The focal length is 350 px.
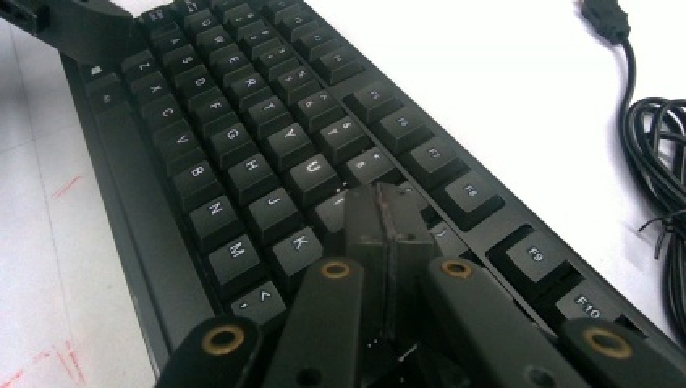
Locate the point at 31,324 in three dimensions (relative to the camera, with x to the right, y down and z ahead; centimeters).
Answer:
(-11.2, 4.7, 12.6)

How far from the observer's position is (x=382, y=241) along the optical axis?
7.5 cm

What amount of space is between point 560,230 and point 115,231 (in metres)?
0.17

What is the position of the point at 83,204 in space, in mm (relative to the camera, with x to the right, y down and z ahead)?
(-112, 5, 151)

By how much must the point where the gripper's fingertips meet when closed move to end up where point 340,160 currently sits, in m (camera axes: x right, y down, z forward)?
(-0.009, -0.019, 0.020)

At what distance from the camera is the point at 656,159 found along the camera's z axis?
0.14m

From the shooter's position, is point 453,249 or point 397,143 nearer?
point 453,249

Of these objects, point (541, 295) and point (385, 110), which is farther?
point (385, 110)

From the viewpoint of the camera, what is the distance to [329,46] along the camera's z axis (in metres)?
0.17

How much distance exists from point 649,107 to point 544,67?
1.97 inches

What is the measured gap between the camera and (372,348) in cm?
8.4

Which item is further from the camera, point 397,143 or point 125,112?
point 125,112

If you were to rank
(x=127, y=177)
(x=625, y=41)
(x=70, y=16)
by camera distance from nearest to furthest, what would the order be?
(x=70, y=16)
(x=127, y=177)
(x=625, y=41)

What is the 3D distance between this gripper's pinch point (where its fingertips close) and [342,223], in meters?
0.01

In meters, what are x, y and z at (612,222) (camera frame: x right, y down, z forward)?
(0.106, 0.011, 0.137)

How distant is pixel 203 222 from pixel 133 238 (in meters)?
0.03

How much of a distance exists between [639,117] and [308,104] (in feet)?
0.48

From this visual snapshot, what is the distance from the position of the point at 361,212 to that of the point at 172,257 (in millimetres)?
71

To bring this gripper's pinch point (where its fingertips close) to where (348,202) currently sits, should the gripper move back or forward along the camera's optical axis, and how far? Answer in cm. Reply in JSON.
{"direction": "back", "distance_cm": 2.1}

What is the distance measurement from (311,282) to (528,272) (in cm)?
7.3

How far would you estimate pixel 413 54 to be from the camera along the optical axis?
0.630 ft

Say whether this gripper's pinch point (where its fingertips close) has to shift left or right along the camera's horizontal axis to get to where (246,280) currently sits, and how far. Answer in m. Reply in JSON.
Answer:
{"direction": "left", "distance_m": 0.039}

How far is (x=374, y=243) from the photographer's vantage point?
0.245 ft

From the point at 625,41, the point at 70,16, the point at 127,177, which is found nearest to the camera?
the point at 70,16

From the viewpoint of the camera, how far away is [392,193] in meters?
0.09

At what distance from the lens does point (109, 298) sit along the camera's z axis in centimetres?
12.9

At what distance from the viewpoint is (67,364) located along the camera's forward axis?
118 mm
